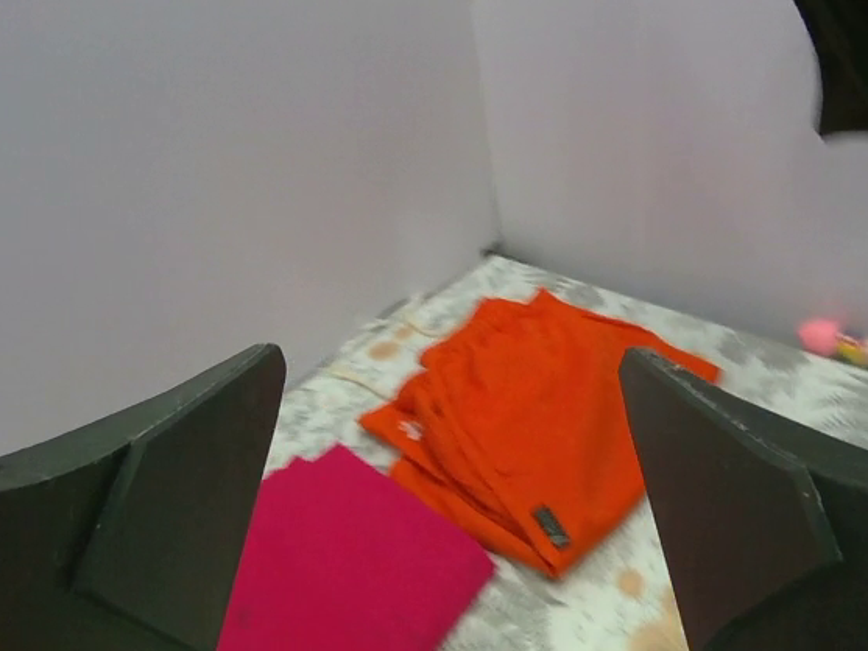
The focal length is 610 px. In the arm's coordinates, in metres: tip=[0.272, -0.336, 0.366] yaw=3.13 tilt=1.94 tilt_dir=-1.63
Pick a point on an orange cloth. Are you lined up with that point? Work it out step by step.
Orange cloth: at (508, 432)
Where the gripper would land if lowered straight down: below the picture
Error right in the picture ≈ 0.006 m
Error up in the picture ≈ 0.302 m
Picture right, in the arm's axes = (cos(yaw), sin(yaw)) = (cos(3.13), sin(3.13)) = (-1.000, 0.012)
Picture up, in the arm's axes = (-sin(yaw), cos(yaw)) = (-0.012, -1.000)
Move = error right * picture right + error up * picture up = 0.006 * (-1.000, 0.012) + 0.302 * (-0.012, -1.000) = (-0.010, -0.302) m
New position = tip + move = (0.272, -0.336) + (-0.010, -0.302) = (0.262, -0.638) m
Distance to move = sqrt((-0.010)^2 + (-0.302)^2) = 0.302 m
Lined up (within 0.02 m)? 0.302 >= 0.02, so no
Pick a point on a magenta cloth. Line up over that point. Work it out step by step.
Magenta cloth: at (352, 569)
Where the gripper would land if lowered straight down: below the picture
Error right in the picture ≈ -0.126 m
Error up in the picture ≈ 0.190 m
Picture right, in the arm's axes = (cos(yaw), sin(yaw)) = (cos(3.13), sin(3.13)) = (-1.000, 0.012)
Picture up, in the arm's axes = (-sin(yaw), cos(yaw)) = (-0.012, -1.000)
Move = error right * picture right + error up * picture up = -0.126 * (-1.000, 0.012) + 0.190 * (-0.012, -1.000) = (0.124, -0.192) m
New position = tip + move = (0.272, -0.336) + (0.124, -0.192) = (0.396, -0.528) m
Distance to move = sqrt(0.124^2 + (-0.192)^2) = 0.229 m
Lined up before moving (within 0.02 m)? 0.229 >= 0.02, so no
